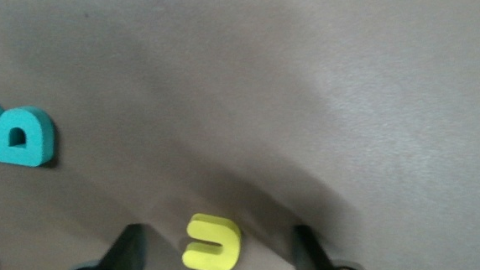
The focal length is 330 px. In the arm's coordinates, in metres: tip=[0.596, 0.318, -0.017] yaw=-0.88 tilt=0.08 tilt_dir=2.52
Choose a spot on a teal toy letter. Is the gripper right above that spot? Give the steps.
Teal toy letter: pixel (17, 134)
Going straight down, the gripper lands at: (218, 233)
Offset right in the image ≈ -0.086 m
Offset up in the image ≈ 0.054 m
Image right, in the arm's axes = (cos(yaw), sin(yaw)) = (cos(-0.88), sin(-0.88)) = (0.637, -0.771)
Image up, in the arm's axes = (-sin(yaw), cos(yaw)) = (0.771, 0.637)
Move = offset right · image right + offset up · image up = -0.086 · (0.637, -0.771) + 0.054 · (0.771, 0.637) = (-0.013, 0.101) m
New position = tip + move = (0.596, 0.318) + (-0.013, 0.101) = (0.583, 0.419) m
Length of the move = √((-0.013)² + 0.101²) = 0.102 m
Lined up (within 0.02 m)? 0.102 ≥ 0.02, so no
